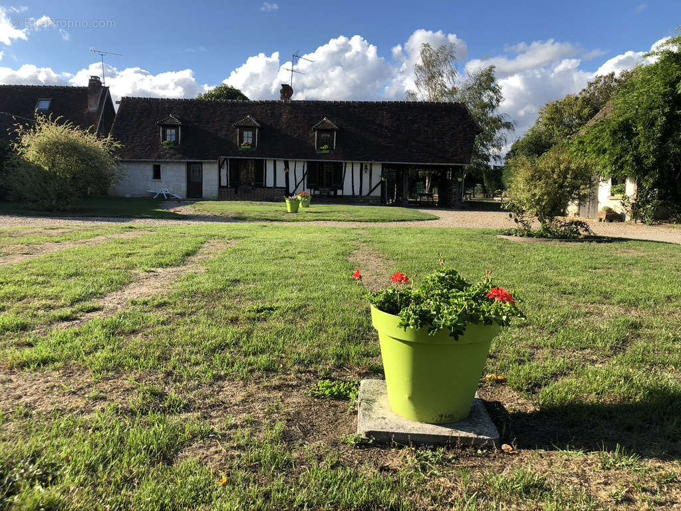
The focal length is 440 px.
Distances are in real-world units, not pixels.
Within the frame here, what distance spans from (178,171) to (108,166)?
828 centimetres

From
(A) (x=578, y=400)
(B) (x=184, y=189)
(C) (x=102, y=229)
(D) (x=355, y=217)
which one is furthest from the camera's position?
(B) (x=184, y=189)

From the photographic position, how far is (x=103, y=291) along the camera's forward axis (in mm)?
4727

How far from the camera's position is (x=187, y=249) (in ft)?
25.0

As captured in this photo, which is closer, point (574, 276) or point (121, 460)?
point (121, 460)

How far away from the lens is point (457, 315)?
6.86 ft

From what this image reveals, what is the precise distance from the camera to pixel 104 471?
190 centimetres

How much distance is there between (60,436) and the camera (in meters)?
2.13

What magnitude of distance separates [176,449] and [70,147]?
1767 centimetres

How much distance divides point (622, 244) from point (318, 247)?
6658 millimetres

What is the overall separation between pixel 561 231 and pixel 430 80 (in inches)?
935

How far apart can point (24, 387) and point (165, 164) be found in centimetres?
2512

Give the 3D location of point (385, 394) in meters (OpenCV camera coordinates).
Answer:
(0.27, 0.84, 2.65)

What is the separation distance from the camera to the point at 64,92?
28.0 meters

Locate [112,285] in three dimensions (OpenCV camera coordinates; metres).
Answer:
(-2.58, 0.34, 4.97)

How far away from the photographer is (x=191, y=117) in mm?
26734

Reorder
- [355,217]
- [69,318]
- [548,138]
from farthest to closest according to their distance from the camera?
[548,138] > [355,217] > [69,318]

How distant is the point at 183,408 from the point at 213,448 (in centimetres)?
46

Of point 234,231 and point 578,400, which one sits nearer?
point 578,400

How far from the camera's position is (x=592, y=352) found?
3.42 meters

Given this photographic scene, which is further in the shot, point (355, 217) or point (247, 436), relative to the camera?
point (355, 217)

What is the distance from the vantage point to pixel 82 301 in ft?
14.3

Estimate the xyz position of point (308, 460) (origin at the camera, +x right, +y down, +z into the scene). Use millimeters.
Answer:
(-150, 968, 2084)
